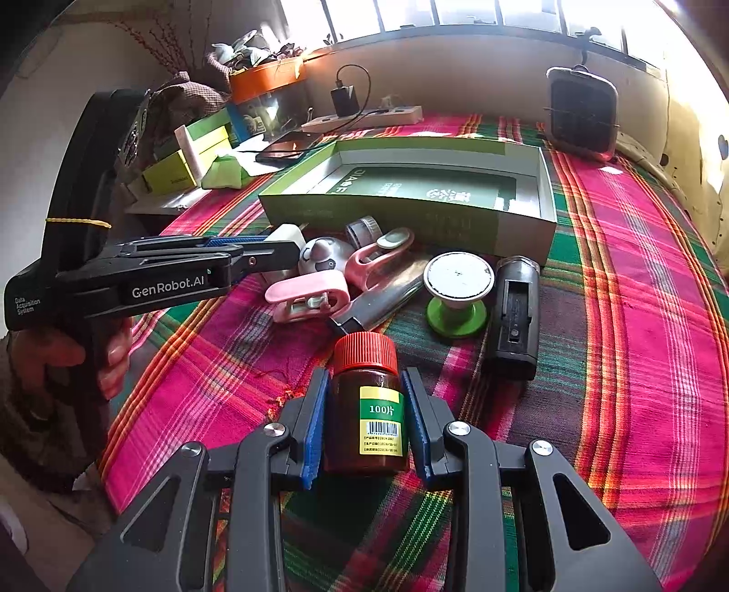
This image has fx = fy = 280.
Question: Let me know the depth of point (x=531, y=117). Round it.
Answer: 41 cm

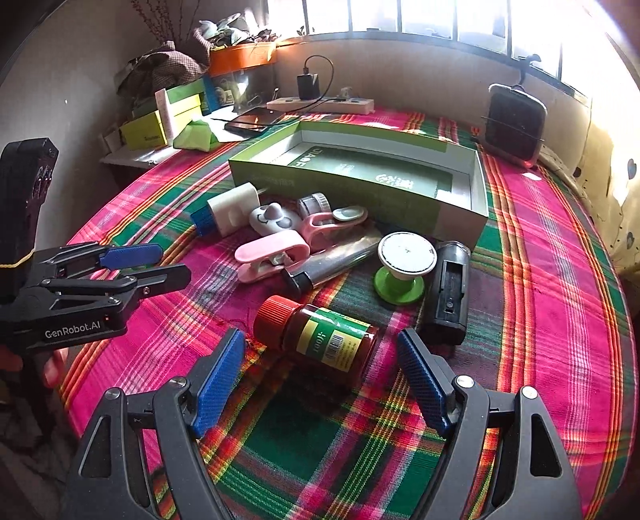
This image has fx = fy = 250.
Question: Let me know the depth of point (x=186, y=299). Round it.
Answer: 16 cm

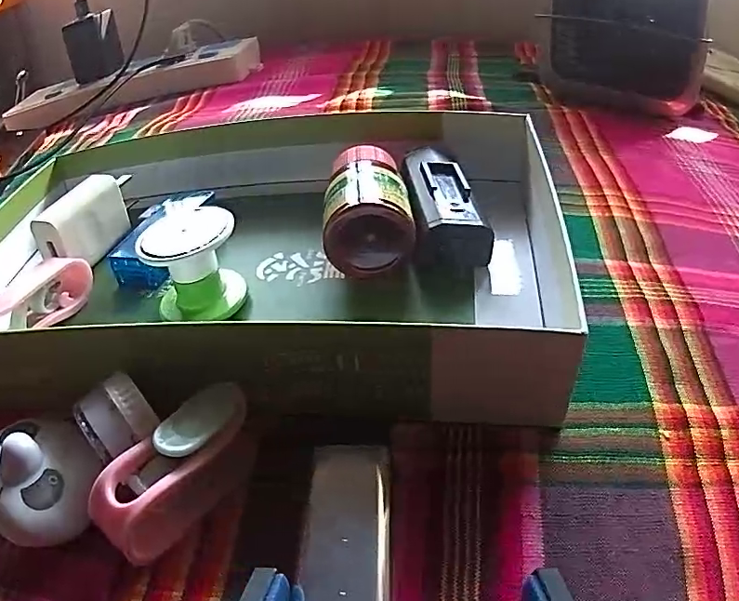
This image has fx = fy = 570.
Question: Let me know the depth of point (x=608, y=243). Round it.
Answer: 23 cm

